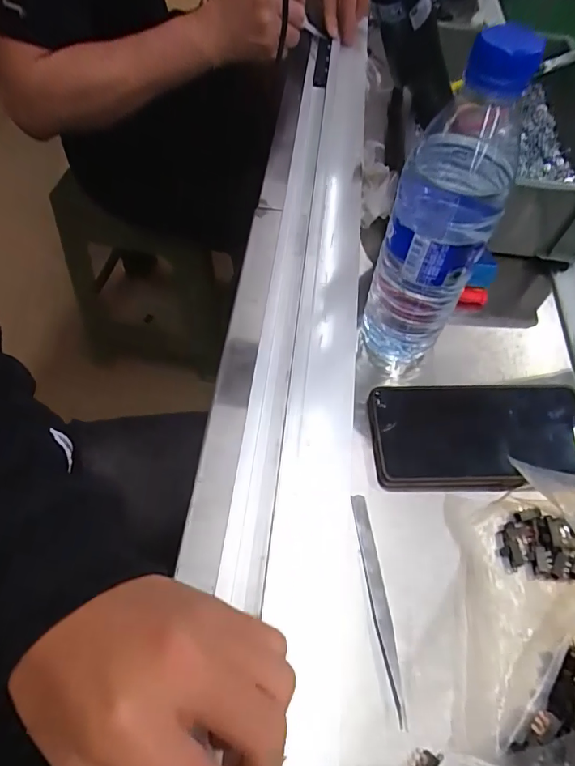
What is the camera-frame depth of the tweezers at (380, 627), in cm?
28.8
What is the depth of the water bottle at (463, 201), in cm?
30.5
